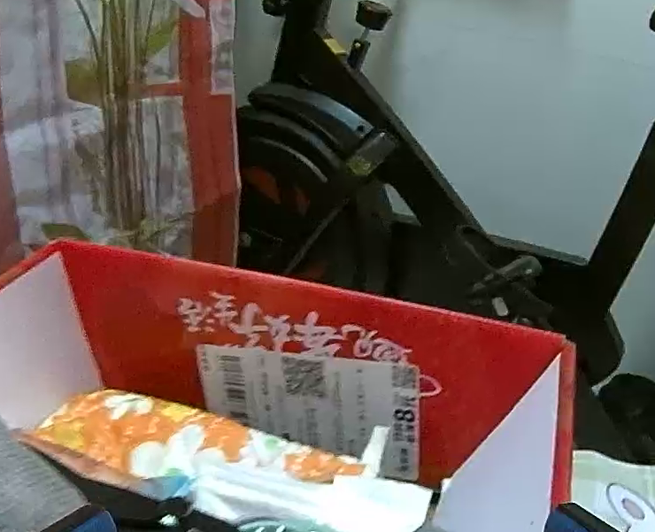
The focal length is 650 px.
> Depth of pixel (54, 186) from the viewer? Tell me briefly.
Depth: 780 mm.
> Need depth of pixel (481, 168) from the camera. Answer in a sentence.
It's about 1229 mm away.
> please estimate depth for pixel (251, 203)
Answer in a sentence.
It's 1167 mm away.
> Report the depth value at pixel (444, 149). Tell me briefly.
Roughly 1257 mm.
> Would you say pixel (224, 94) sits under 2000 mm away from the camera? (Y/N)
Y
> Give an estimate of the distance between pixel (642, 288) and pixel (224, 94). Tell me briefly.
Roughly 809 mm.
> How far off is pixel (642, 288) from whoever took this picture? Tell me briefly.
Approximately 1134 mm.
